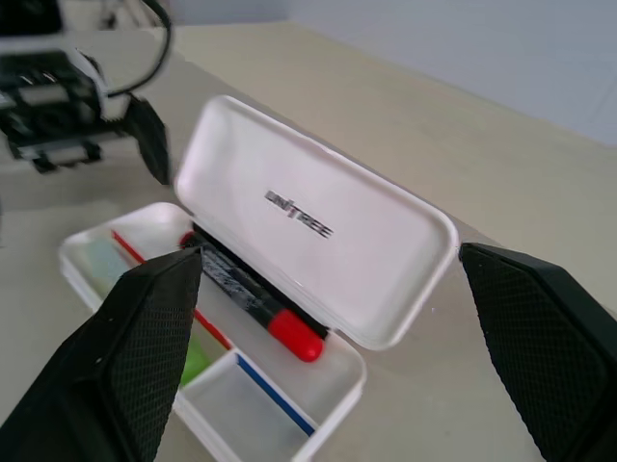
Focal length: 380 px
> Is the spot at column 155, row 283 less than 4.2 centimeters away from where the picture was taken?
nope
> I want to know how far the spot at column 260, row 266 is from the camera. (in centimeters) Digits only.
24.7
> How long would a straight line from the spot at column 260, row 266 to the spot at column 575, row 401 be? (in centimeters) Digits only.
19.9
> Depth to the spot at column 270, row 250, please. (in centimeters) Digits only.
24.8
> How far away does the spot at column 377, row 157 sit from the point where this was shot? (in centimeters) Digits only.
42.1
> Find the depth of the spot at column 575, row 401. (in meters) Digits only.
0.061
